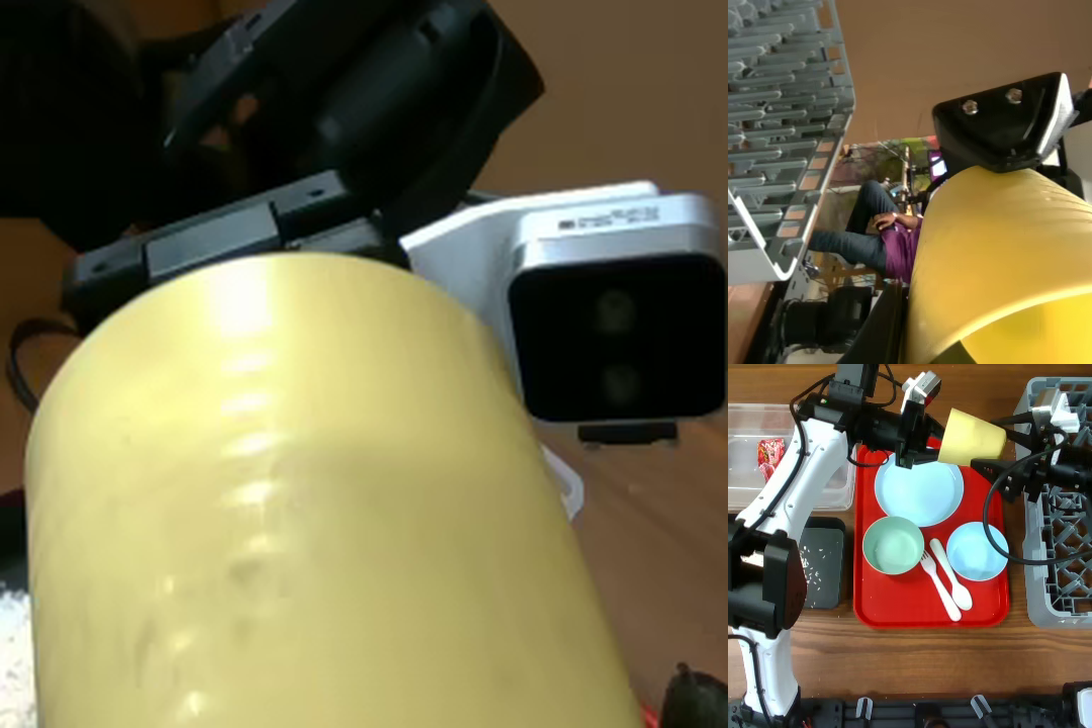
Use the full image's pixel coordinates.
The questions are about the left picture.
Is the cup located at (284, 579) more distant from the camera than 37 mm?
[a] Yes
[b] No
a
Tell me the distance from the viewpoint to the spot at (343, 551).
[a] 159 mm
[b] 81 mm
b
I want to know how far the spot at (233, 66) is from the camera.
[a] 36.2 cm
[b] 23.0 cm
b
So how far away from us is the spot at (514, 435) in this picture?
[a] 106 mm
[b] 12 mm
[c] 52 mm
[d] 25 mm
a
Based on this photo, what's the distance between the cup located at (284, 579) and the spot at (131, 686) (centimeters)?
1.7 cm
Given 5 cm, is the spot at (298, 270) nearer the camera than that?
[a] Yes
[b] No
b
